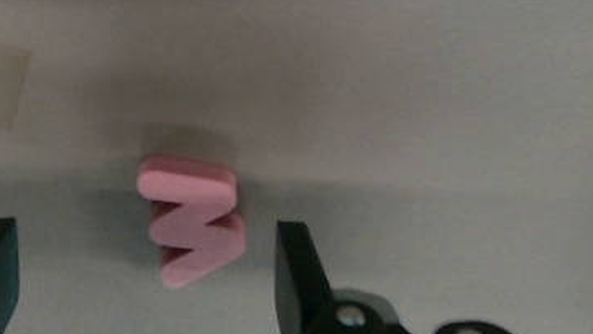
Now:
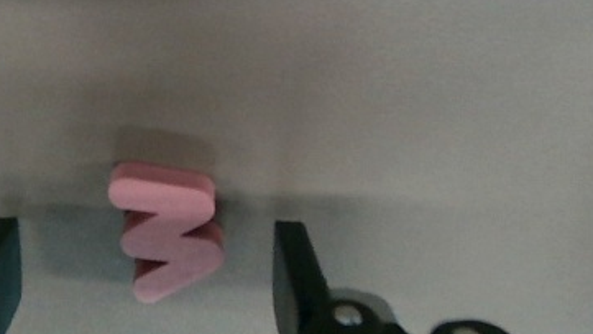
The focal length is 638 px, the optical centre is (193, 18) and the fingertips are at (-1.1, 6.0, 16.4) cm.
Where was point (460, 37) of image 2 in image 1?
[466, 38]
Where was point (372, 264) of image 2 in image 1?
[384, 253]
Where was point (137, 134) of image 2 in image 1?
[163, 129]
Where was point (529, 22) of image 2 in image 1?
[532, 24]
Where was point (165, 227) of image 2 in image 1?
[190, 217]
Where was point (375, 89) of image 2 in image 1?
[386, 87]
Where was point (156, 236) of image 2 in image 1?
[182, 225]
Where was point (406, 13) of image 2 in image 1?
[414, 17]
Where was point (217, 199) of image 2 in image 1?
[239, 191]
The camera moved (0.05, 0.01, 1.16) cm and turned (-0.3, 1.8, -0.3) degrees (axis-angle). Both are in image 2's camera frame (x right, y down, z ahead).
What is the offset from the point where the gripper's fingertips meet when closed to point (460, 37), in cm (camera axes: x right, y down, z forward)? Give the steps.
Same point in image 1: (466, 38)
Lens distortion: small
With the camera's turn undone = (466, 38) rotated by (0.3, -1.8, 0.3) degrees = (442, 36)
Disparity in x = 442 - 460 = -18 px
Pixels from centre = 442 - 193 = 249 px
Depth = (focal length * move right - pixels from centre * move ahead) / disparity = (638 * 0.05 - 249 * 1.16) / (-18) = (31.9 - 288.84) / (-18) = -256.94 / (-18) = 14.3 cm
Right of the camera = (x - centre x) * depth / focal length = (460 - 193) * 14.3 / 638 = 6.0 cm
Down from the camera = (y - centre y) * depth / focal length = (37 - 18) * 14.3 / 638 = 0.4 cm
From the fingertips = (right, down, depth) - fingertips = (6.0, 0.4, 14.3) - (-1.1, 6.0, 16.4) = (7.1, -5.6, -2.1) cm
If I closed now, would that point be between the fingertips? no
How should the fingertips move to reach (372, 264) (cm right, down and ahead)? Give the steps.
Same point in image 1: (384, 253)
Lens distortion: small
With the camera's turn undone = (384, 253) rotated by (0.3, -1.8, 0.3) degrees = (361, 248)
Disparity in y = 248 - 264 = -16 px
Pixels from centre = 248 - 18 = 230 px
Depth = (focal length * move down - pixels from centre * move ahead) / disparity = (638 * 0.01 - 230 * 1.16) / (-16) = (6.38 - 266.8) / (-16) = -260.42 / (-16) = 16.3 cm
Right of the camera = (x - centre x) * depth / focal length = (372 - 193) * 16.3 / 638 = 4.6 cm
Down from the camera = (y - centre y) * depth / focal length = (264 - 18) * 16.3 / 638 = 6.3 cm
From the fingertips = (right, down, depth) - fingertips = (4.6, 6.3, 16.3) - (-1.1, 6.0, 16.4) = (5.7, 0.3, -0.1) cm
If I closed now, would that point be between the fingertips? no
